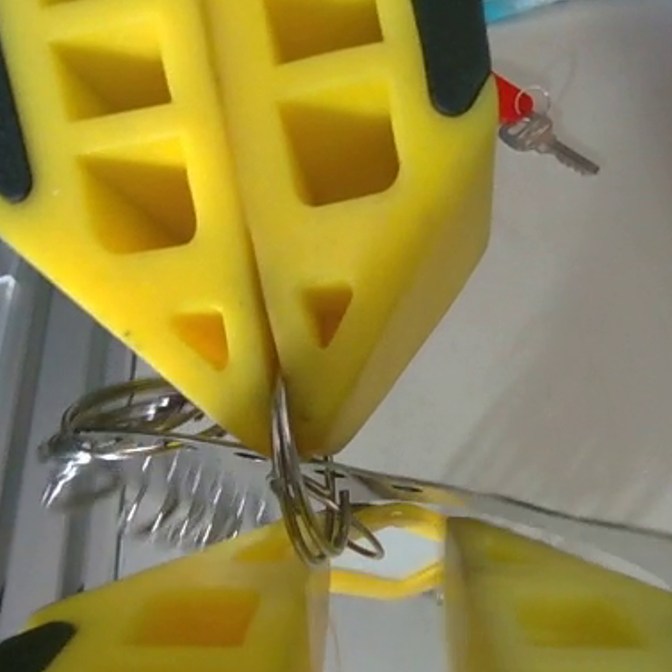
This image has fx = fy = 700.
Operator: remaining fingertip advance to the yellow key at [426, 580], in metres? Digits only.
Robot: 0.098
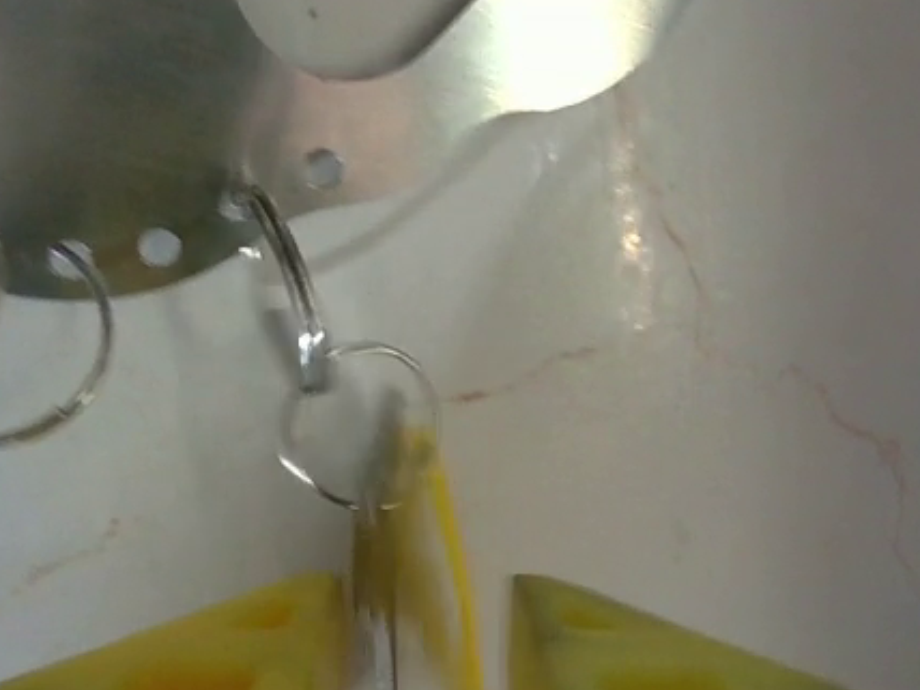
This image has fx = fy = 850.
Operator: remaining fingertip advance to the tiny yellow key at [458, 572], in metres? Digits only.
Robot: 0.022
